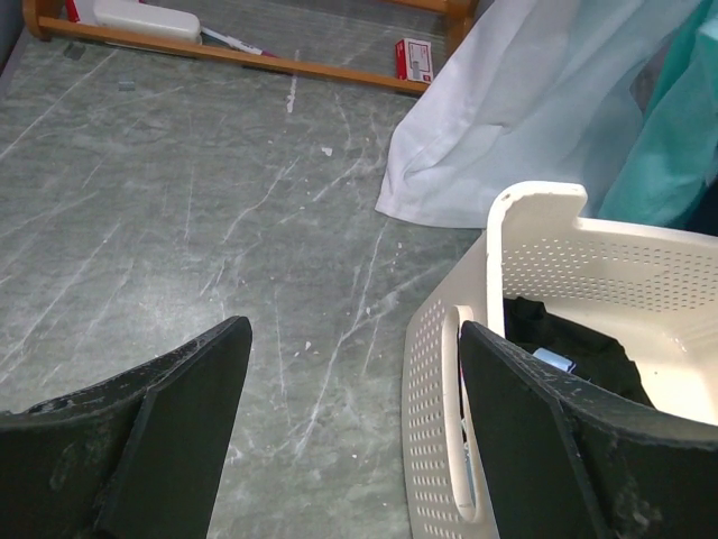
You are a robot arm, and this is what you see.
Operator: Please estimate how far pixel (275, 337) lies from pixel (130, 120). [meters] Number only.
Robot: 0.271
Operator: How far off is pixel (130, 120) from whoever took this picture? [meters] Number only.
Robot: 0.445
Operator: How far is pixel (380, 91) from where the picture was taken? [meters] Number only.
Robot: 0.546
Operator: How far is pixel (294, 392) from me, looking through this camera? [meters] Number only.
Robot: 0.375
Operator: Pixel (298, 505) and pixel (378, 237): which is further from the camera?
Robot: pixel (378, 237)
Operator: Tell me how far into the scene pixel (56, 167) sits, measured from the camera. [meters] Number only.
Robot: 0.406
